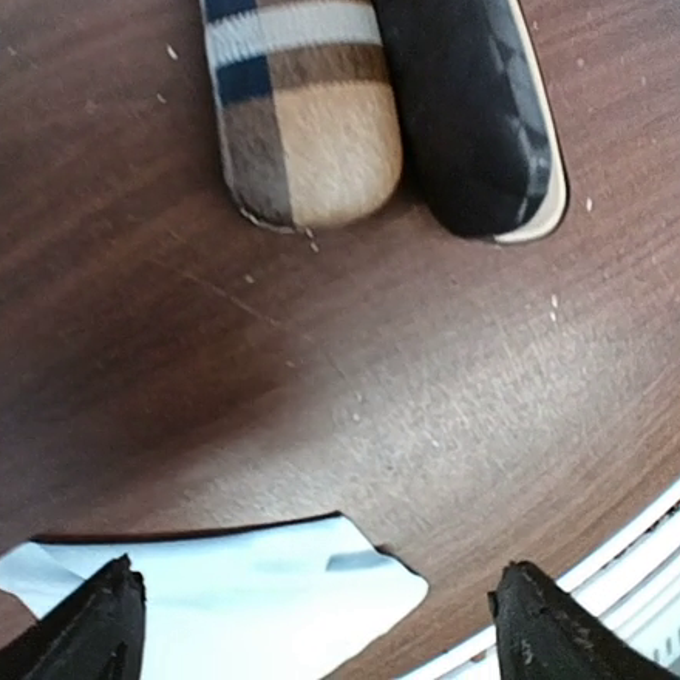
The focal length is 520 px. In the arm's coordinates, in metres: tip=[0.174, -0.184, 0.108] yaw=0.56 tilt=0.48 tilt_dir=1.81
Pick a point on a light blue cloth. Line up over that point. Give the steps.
Light blue cloth: pixel (212, 601)
Where the gripper would land: (276, 471)
Error right in the image ≈ -0.026 m
Error up in the image ≈ -0.055 m
Image right, in the arm's axes = (cos(yaw), sin(yaw)) = (cos(0.56), sin(0.56)) = (0.847, 0.531)
Image up, in the arm's axes = (-sin(yaw), cos(yaw)) = (-0.531, 0.847)
Move = error right × image right + error up × image up = -0.026 × (0.847, 0.531) + (-0.055) × (-0.531, 0.847) = (0.007, -0.060) m
New position = tip + move = (0.174, -0.184) + (0.007, -0.060) = (0.181, -0.244) m
Length of the move = √(0.007² + (-0.060)²) = 0.060 m
Lined up to begin with (within 0.02 m)? 0.060 ≥ 0.02, so no
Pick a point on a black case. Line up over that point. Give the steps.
Black case: pixel (470, 85)
Where the gripper would land: (276, 471)
Error right in the image ≈ 0.046 m
Error up in the image ≈ 0.121 m
Image right, in the arm's axes = (cos(yaw), sin(yaw)) = (cos(0.56), sin(0.56)) = (0.847, 0.531)
Image up, in the arm's axes = (-sin(yaw), cos(yaw)) = (-0.531, 0.847)
Move = error right × image right + error up × image up = 0.046 × (0.847, 0.531) + 0.121 × (-0.531, 0.847) = (-0.025, 0.127) m
New position = tip + move = (0.174, -0.184) + (-0.025, 0.127) = (0.149, -0.057) m
Length of the move = √((-0.025)² + 0.127²) = 0.129 m
Lined up to begin with (within 0.02 m)? 0.129 ≥ 0.02, so no
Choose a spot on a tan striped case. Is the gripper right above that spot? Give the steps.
Tan striped case: pixel (302, 78)
Where the gripper would land: (276, 471)
Error right in the image ≈ 0.003 m
Error up in the image ≈ 0.134 m
Image right, in the arm's axes = (cos(yaw), sin(yaw)) = (cos(0.56), sin(0.56)) = (0.847, 0.531)
Image up, in the arm's axes = (-sin(yaw), cos(yaw)) = (-0.531, 0.847)
Move = error right × image right + error up × image up = 0.003 × (0.847, 0.531) + 0.134 × (-0.531, 0.847) = (-0.069, 0.115) m
New position = tip + move = (0.174, -0.184) + (-0.069, 0.115) = (0.105, -0.069) m
Length of the move = √((-0.069)² + 0.115²) = 0.134 m
Lined up (within 0.02 m)? 0.134 ≥ 0.02, so no
